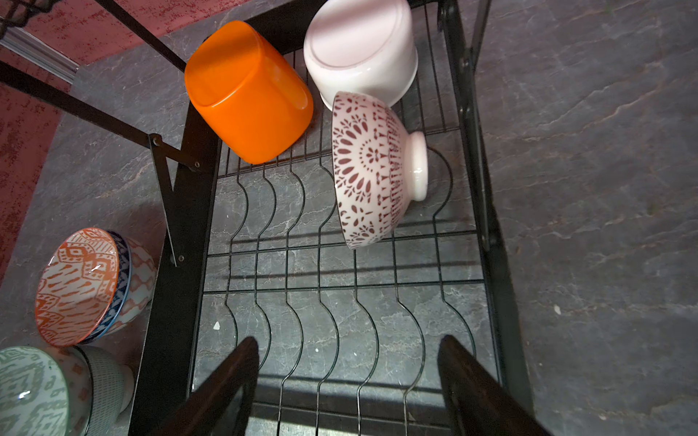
Prompt: From the fingertips, how far forward (along the gripper axis) is the dish rack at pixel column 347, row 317?
Response: 105 mm

Prompt: What planar move lines the claw up with the orange bowl at pixel column 248, row 93, no forward motion?
Response: left by 80 mm, up by 78 mm

Prompt: Give the horizontal offset in the image from the fingertips to the dish rack.
Response: right by 5 mm

Prompt: how far in front of the tool tip is the orange bowl at pixel column 248, row 93, along the approach
Response: 171 mm

